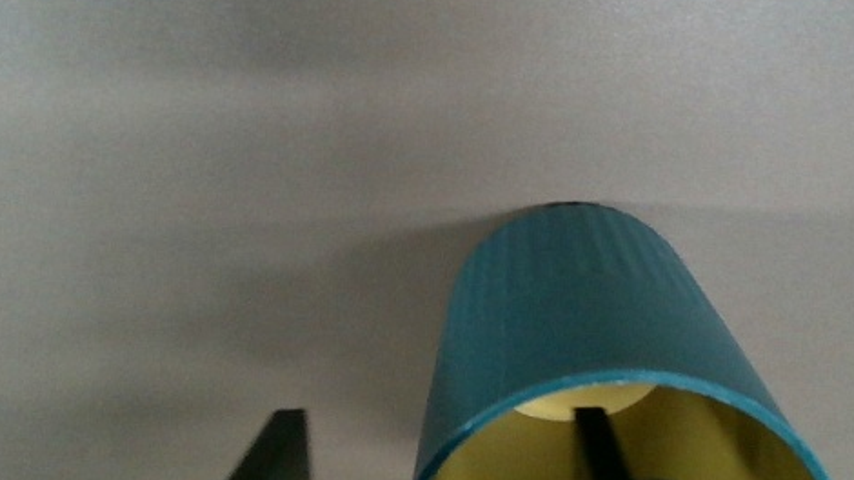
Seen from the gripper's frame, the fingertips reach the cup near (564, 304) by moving 2.6 centimetres to the right, 3.6 centimetres up and 1.6 centimetres back.
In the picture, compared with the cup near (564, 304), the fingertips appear lower.
